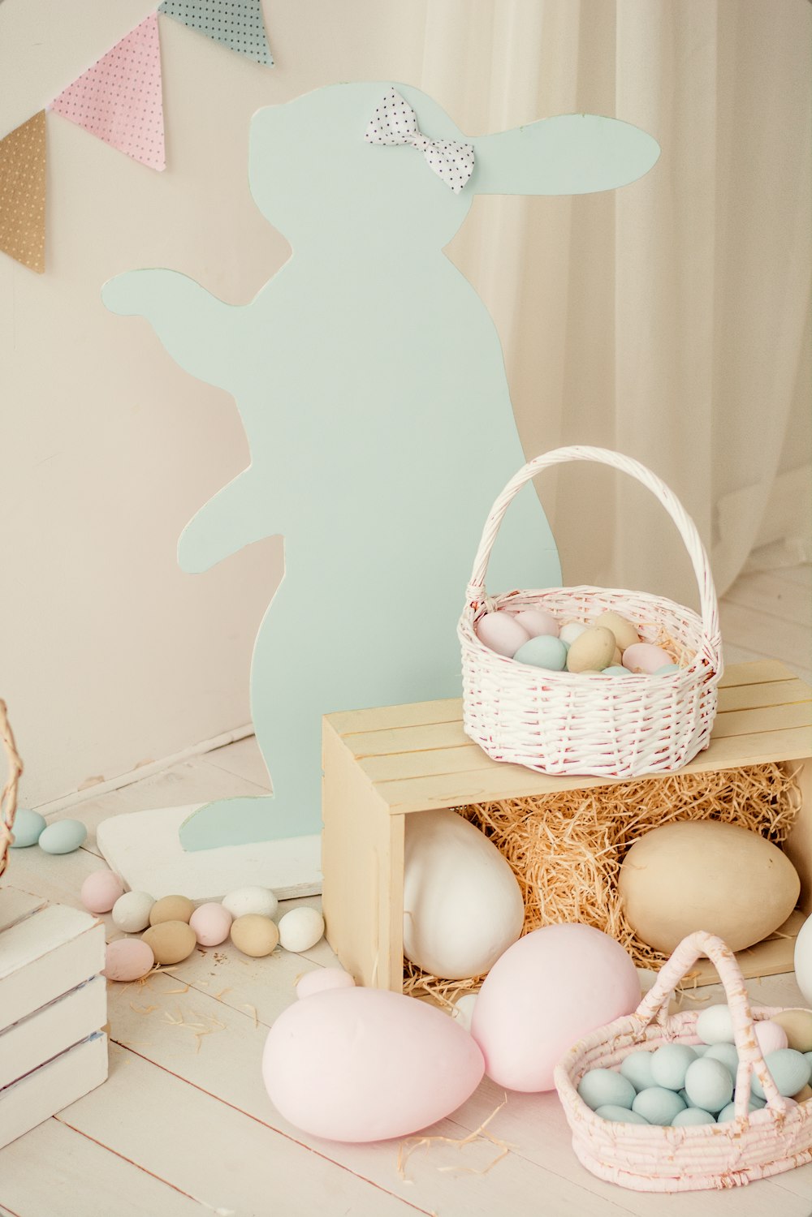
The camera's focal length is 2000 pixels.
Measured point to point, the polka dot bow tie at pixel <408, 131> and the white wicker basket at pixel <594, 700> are 0.73 m apart.
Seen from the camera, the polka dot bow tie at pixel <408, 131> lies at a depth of 2.36 m.
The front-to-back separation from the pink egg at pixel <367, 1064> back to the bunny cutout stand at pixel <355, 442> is 0.46 m.
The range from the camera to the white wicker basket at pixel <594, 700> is 2.14 m.
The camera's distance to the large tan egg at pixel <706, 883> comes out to 2.25 m.
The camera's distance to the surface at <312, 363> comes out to 2.42 m.
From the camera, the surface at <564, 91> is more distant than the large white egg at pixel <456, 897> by 0.58 m.
